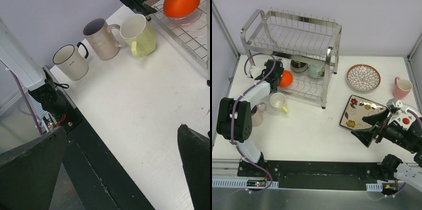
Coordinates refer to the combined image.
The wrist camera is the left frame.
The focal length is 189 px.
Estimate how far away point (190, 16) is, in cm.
61.2
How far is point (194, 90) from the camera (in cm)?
47.6
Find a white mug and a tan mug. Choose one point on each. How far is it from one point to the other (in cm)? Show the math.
White mug: at (70, 61), depth ≈ 61.8 cm
Tan mug: at (101, 39), depth ≈ 60.4 cm
Gap across the image ≈ 12.4 cm
Depth gap = 61.8 − 60.4 = 1.4 cm
Total distance = √(gap across the image² + depth gap²) = √(12.4² + 1.4²) = 12.5 cm
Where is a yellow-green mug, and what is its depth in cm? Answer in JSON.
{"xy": [138, 28], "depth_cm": 54.7}
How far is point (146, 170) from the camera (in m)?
0.423
